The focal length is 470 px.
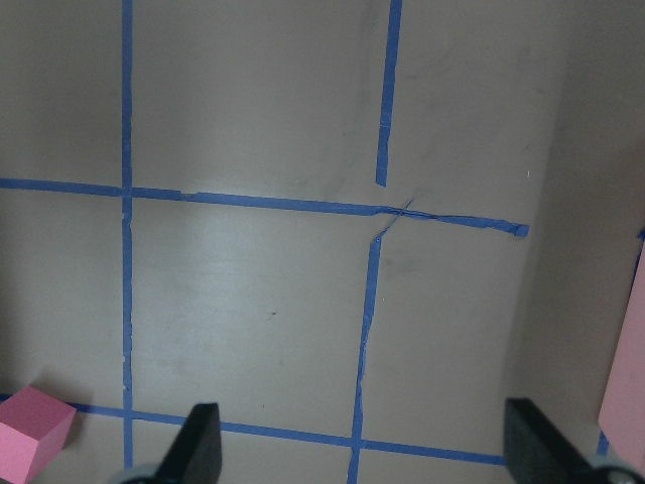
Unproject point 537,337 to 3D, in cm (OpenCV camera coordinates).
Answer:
(20.1, 8.8, 43.8)

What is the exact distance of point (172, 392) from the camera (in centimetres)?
48.8

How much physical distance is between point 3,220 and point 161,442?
28.2cm

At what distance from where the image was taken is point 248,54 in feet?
1.370

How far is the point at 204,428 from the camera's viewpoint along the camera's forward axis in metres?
0.129

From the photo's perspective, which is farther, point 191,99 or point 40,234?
point 40,234

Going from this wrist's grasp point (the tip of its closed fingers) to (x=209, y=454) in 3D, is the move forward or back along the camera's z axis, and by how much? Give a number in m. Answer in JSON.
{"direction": "back", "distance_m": 0.027}

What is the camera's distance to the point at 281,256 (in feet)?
1.474

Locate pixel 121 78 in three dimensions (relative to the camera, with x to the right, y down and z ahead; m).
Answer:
(-0.187, -0.153, 0.433)

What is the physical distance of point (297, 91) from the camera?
419mm

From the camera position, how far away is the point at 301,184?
1.424 feet

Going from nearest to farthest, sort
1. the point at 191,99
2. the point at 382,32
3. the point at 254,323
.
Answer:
1. the point at 382,32
2. the point at 191,99
3. the point at 254,323

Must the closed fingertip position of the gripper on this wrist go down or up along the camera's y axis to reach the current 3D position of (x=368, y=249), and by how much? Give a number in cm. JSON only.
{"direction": "up", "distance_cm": 5.2}

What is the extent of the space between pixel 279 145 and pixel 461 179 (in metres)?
0.167

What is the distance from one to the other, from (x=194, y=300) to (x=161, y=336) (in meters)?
0.053

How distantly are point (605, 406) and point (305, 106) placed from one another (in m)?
0.396

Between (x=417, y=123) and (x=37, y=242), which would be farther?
(x=37, y=242)

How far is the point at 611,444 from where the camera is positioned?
16.40 inches

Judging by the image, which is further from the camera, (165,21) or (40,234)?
(40,234)

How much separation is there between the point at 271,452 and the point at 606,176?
0.417 meters

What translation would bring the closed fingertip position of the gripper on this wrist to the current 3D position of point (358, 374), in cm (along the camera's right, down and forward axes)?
(2.2, 7.2, 30.3)

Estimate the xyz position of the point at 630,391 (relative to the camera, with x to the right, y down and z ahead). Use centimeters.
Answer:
(26.2, 12.6, 39.7)

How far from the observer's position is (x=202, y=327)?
0.471 meters

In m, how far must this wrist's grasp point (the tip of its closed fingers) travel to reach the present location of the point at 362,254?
0.285

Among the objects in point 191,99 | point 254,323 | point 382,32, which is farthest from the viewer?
point 254,323

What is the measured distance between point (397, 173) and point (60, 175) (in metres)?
0.325

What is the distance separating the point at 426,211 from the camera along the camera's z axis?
0.428 meters
